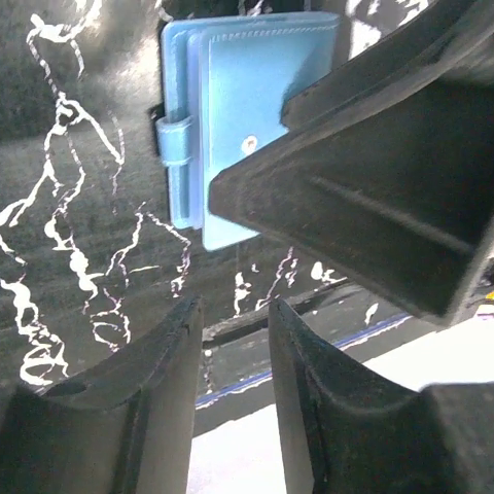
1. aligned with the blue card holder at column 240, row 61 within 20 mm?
No.
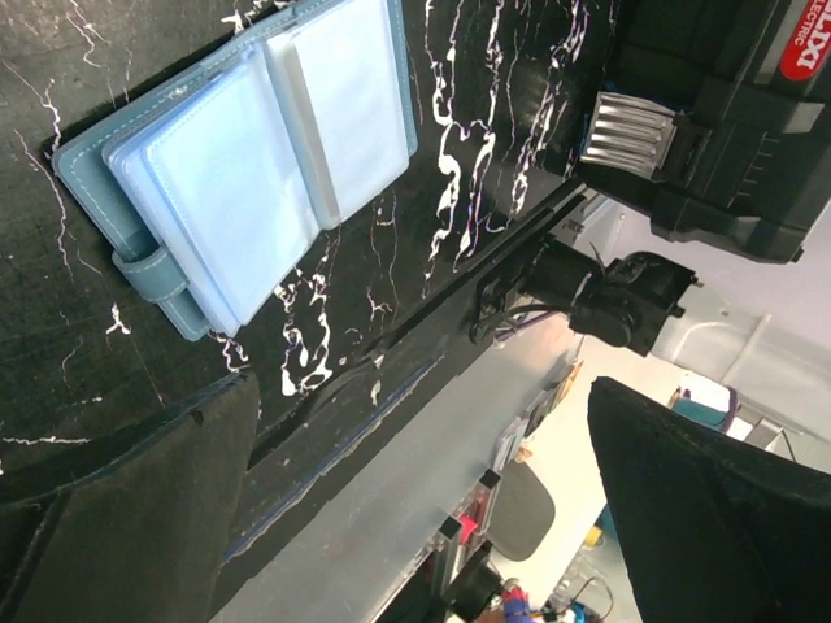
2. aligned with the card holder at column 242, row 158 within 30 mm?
No.
